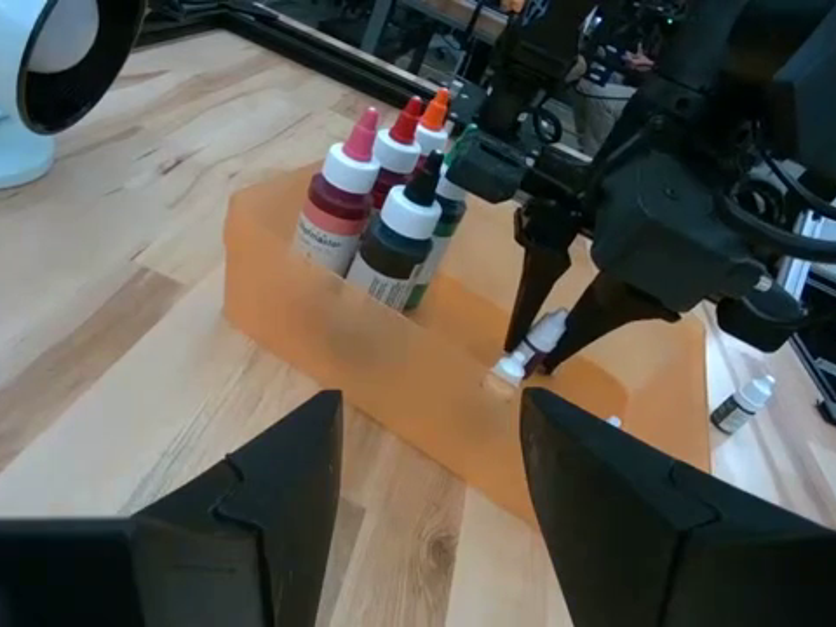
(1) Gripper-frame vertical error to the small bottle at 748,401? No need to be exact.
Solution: down: 14 cm
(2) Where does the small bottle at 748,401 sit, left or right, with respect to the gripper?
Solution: right
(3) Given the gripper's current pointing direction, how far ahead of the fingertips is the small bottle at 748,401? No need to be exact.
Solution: 26 cm
